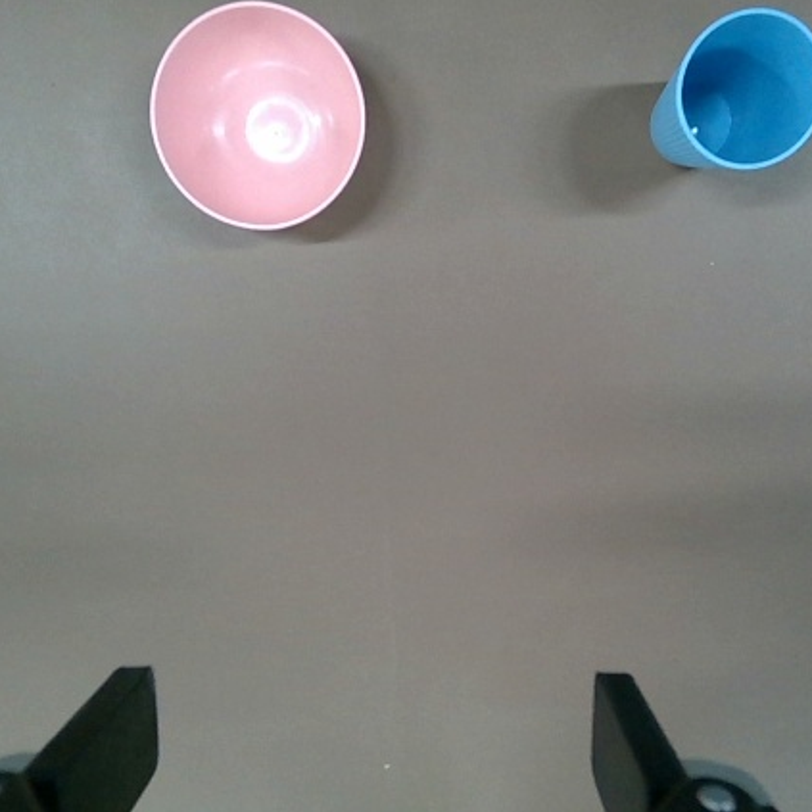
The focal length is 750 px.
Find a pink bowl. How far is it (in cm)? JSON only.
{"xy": [258, 112], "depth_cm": 50.1}
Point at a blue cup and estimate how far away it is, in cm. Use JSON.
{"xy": [743, 98], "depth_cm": 47.9}
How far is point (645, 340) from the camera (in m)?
0.539
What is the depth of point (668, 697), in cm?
59.7
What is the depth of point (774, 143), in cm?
44.0
